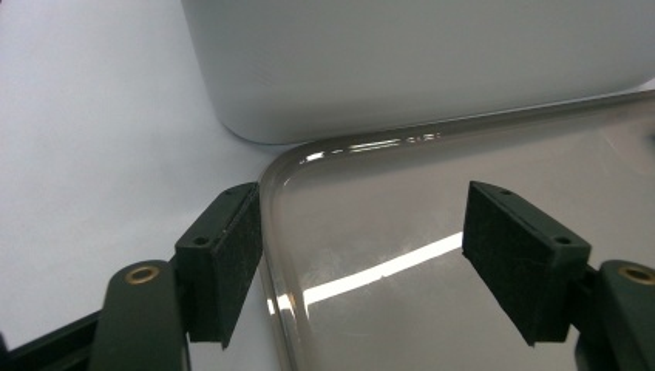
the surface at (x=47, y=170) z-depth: 14 centimeters
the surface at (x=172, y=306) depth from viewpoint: 5 centimeters
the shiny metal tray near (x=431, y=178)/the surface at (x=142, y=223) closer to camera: The surface at (x=142, y=223)
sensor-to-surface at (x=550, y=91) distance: 19 centimeters
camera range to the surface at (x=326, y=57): 12 centimeters
